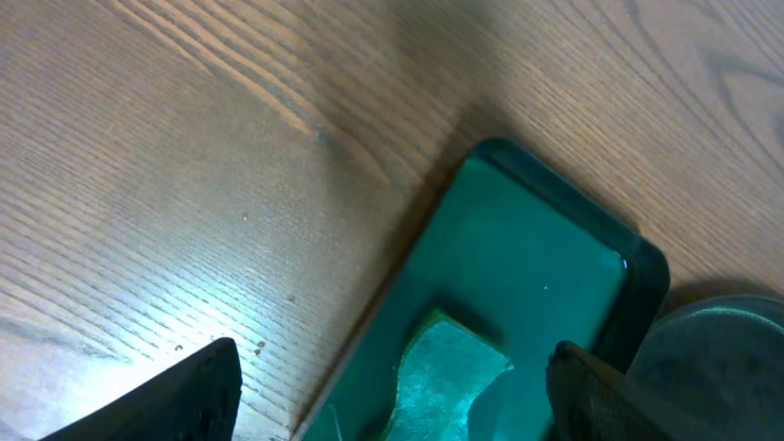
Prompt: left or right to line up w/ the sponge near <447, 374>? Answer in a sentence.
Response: The lateral correction needed for the sponge near <447, 374> is to the right.

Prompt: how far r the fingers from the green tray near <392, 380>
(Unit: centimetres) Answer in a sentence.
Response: The distance from the fingertips to the green tray near <392, 380> is 20.3 cm.

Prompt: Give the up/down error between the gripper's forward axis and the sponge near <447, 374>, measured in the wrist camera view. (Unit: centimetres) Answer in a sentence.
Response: Relative to where the jaws point in the wrist view, the sponge near <447, 374> is 13.7 cm down.

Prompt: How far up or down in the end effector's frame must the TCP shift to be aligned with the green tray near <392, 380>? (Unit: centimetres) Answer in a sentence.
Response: In the gripper frame, the vertical correction needed to align with the green tray near <392, 380> is 15.3 cm down.

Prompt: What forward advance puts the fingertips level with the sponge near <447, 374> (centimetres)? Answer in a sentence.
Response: The along-axis distance from the fingertips to the sponge near <447, 374> works out to 12.4 cm.

